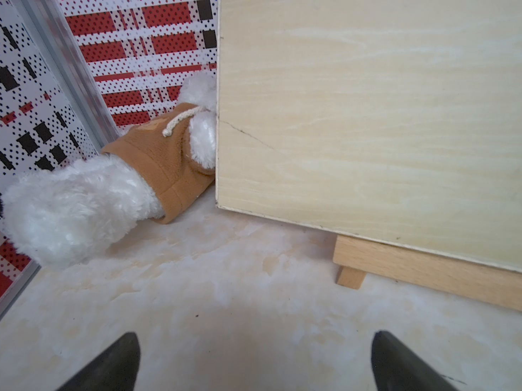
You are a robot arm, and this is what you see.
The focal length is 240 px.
- So is the brown hoodie left of the fingers, or right of them?
- Left
- What is the lateral distance, with direction, from the gripper tips to the wooden strip at (457, 282)?
- Right: 12.8 centimetres
- How far does the hand have to reach forward to get level with the wooden strip at (457, 282)?
- 5.3 centimetres
- How far does the arm still need to advance before the fingertips are even with the brown hoodie?
- 16.6 centimetres
- In the gripper's own coordinates, how far up or down is the brown hoodie from its approach axis?
- Up: 2.8 centimetres
